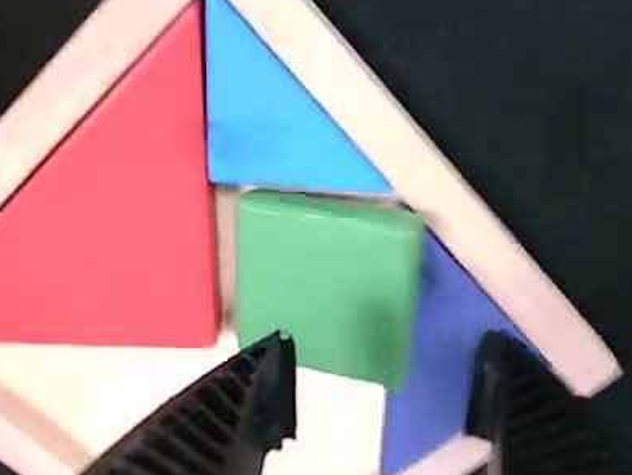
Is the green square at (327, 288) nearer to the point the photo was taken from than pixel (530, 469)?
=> no
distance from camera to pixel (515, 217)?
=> It's about 15.3 cm away.
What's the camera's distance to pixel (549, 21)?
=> Close to 13.7 cm.
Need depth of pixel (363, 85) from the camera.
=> 13.6 cm.
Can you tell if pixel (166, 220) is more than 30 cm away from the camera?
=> no
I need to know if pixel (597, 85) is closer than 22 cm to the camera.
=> yes
